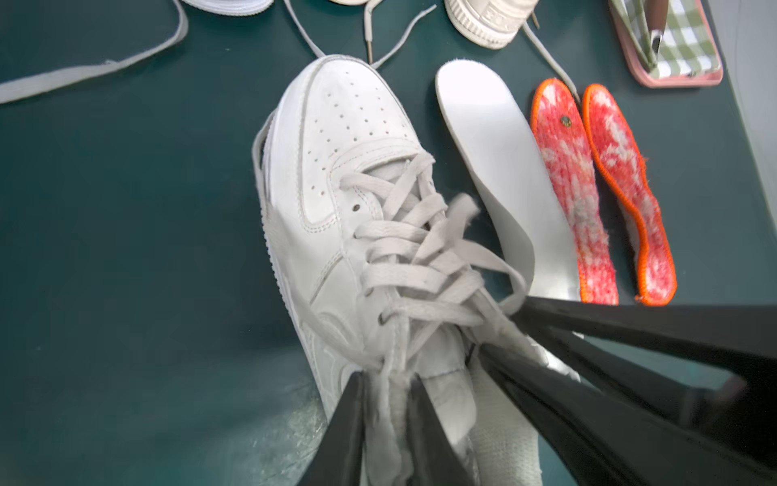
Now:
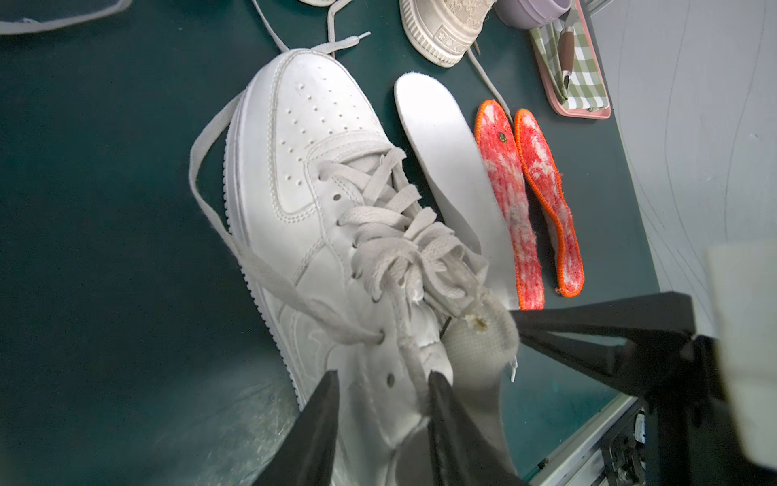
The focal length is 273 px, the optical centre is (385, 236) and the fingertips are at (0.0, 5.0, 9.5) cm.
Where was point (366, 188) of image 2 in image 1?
[387, 198]
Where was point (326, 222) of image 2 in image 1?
[345, 233]
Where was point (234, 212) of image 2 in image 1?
[267, 220]
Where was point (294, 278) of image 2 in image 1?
[313, 289]
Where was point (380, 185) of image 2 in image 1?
[402, 194]
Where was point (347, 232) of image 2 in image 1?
[363, 245]
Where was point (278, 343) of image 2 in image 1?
[304, 349]
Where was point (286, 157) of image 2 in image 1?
[311, 167]
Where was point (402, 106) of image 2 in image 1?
[443, 98]
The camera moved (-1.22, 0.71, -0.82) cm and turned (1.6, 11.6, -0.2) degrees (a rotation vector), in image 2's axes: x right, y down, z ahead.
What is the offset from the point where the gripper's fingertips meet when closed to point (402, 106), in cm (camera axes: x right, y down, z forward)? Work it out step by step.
Match in image 1: (443, 98)
Lens distortion: small
With the camera's turn undone = (443, 98) rotated by (-1.6, -11.6, 0.2) degrees = (387, 110)
Parallax in x = 387 − 402 = -15 px
Pixels from centre = 387 − 385 = 2 px
Depth = (focal length × move right − pixels from centre × move ahead) ÷ parallax = (273 × (-1.22) − 2 × (-0.82)) ÷ (-15) = (-333.06 − (-1.64)) ÷ (-15) = -331.42 ÷ (-15) = 22.1 cm
Right of the camera ≈ 1.4 cm
Down from the camera ≈ -9.9 cm
From the fingertips = (right, down, depth) − fingertips = (1.4, -9.9, 22.1) − (0.0, 5.0, 9.5) = (1.4, -14.9, 12.6) cm
Between the fingers? no
